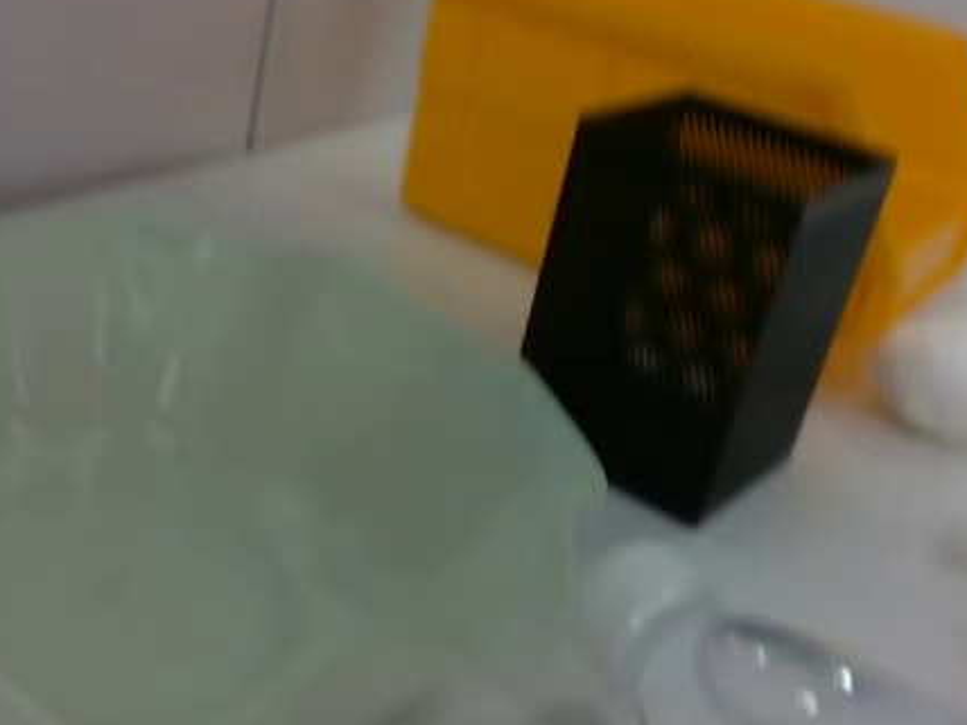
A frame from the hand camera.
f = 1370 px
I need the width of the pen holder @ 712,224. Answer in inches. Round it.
4 inches

